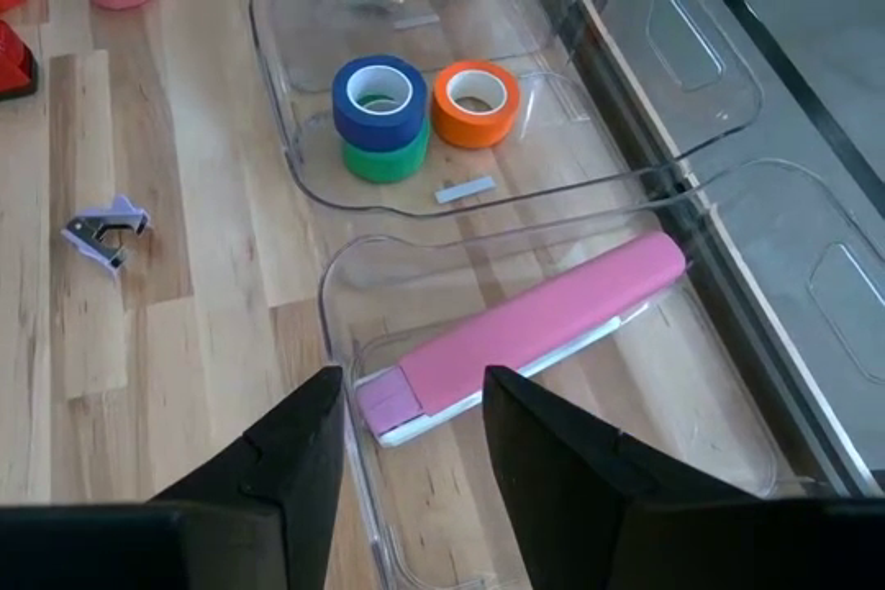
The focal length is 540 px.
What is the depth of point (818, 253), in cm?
27.2
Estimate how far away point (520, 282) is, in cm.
34.7
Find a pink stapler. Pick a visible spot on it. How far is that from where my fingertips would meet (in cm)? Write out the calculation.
Where the fingertips would meet: pixel (421, 387), depth ≈ 10.9 cm
Pink stapler: pixel (525, 335), depth ≈ 25.6 cm
Forward = object depth - fingertip depth = 25.6 - 10.9 = 14.7 cm
Right of the fingertips ≈ 6.4 cm
Down from the fingertips ≈ 0.0 cm
Total distance = √(forward² + right² + down²) = √(14.7² + 6.4² + 0.0²) = 16.0 cm
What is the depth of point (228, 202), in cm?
36.5
